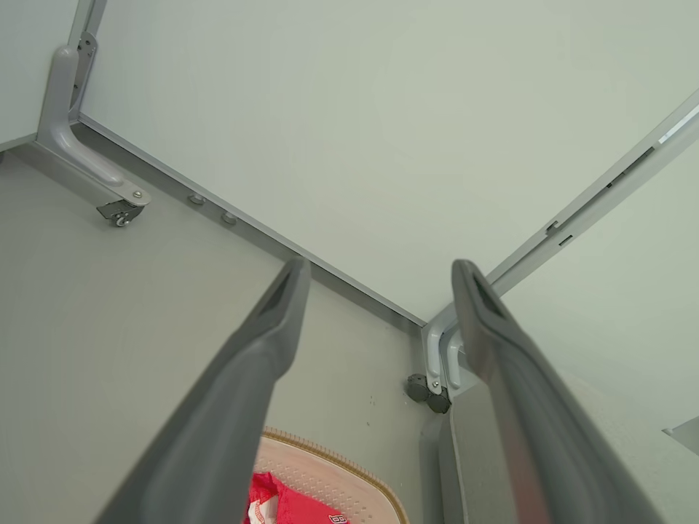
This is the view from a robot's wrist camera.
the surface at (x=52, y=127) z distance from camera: 27 in
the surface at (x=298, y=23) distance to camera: 27 in
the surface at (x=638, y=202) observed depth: 30 in
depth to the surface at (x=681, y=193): 29 in
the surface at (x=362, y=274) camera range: 38 in
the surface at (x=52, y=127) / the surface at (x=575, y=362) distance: 57 in
